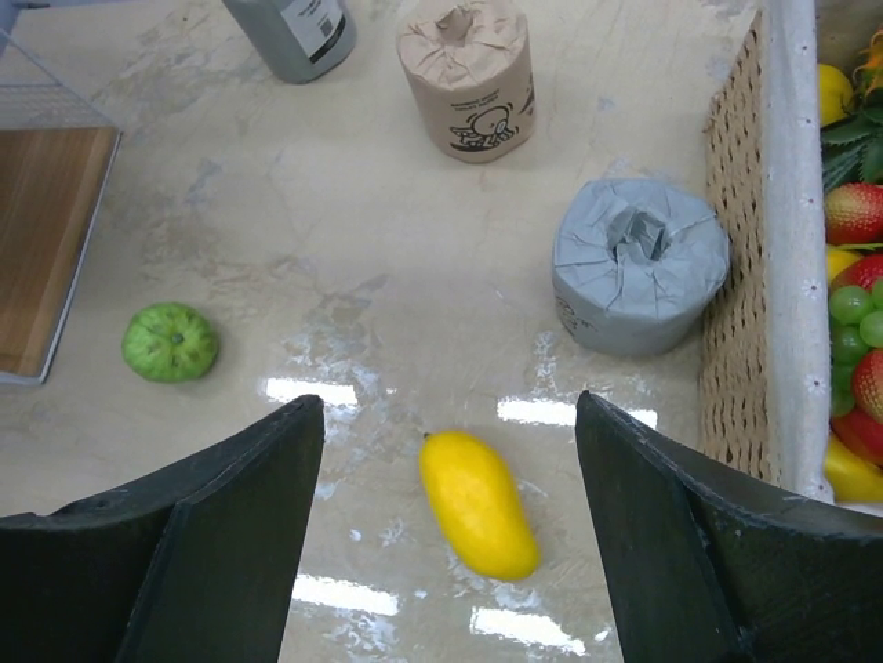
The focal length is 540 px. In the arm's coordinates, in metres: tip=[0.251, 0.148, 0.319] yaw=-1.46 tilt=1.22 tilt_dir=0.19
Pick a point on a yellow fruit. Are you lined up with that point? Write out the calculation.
Yellow fruit: pixel (467, 479)
Spot straight below the gripper: (530, 487)
Offset right in the image: about -0.041 m
Offset up in the image: about 0.002 m
Image right, in the arm's axes = (cos(yaw), sin(yaw)) = (cos(-1.46), sin(-1.46)) = (0.111, -0.994)
Image up, in the arm's axes = (-sin(yaw), cos(yaw)) = (0.994, 0.111)
Move = offset right * image right + offset up * image up = -0.041 * (0.111, -0.994) + 0.002 * (0.994, 0.111) = (-0.003, 0.041) m
Goal = tip + move = (0.251, 0.148) + (-0.003, 0.041) = (0.248, 0.189) m
Length of the move = sqrt((-0.003)^2 + 0.041^2) = 0.041 m
Lined up (within 0.02 m)? 0.041 >= 0.02, so no
